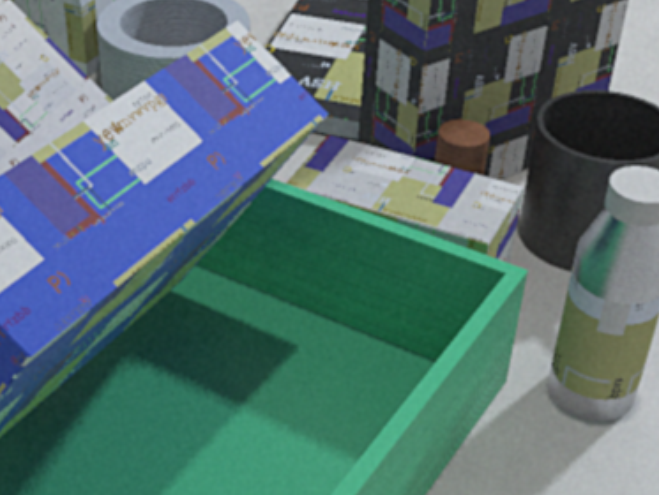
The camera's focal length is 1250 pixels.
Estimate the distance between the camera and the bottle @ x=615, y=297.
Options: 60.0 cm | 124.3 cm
60.0 cm

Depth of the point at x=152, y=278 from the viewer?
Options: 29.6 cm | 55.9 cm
55.9 cm

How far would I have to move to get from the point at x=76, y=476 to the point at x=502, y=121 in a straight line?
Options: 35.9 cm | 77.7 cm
35.9 cm

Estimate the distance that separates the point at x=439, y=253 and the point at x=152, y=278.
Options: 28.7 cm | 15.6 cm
15.6 cm

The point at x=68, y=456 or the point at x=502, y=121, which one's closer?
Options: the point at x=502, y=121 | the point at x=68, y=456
the point at x=68, y=456

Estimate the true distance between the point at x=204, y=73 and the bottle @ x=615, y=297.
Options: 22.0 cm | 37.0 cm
22.0 cm

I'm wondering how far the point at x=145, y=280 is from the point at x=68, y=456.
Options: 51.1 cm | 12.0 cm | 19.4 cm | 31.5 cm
12.0 cm

